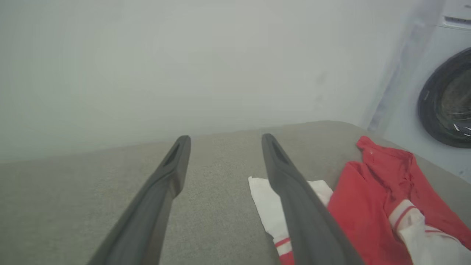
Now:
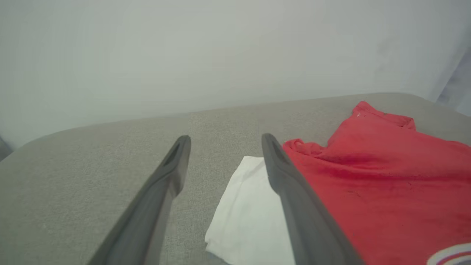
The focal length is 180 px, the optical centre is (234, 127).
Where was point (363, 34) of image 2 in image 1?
[302, 67]
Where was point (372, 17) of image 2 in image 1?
[310, 53]
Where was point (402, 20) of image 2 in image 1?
[335, 57]
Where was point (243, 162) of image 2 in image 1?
hidden
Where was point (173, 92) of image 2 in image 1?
[102, 121]
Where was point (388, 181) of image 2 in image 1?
hidden
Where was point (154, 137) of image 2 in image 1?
[54, 187]
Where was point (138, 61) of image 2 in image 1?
[56, 85]
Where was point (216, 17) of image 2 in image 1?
[154, 42]
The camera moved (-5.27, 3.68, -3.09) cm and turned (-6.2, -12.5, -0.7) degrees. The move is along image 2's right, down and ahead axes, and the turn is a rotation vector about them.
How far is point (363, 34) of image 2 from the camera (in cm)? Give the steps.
In image 1: (302, 67)
Lens distortion: small
Without the rotation = (302, 67) rotated by (6.2, 12.5, 0.7) degrees = (358, 37)
Parallax in x = 358 − 363 = -5 px, too small to triangulate
Depth by eye ≈ 62.0 cm
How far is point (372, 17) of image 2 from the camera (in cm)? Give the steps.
In image 1: (310, 53)
Lens distortion: too large to triangulate
Depth by eye ≈ 59.3 cm
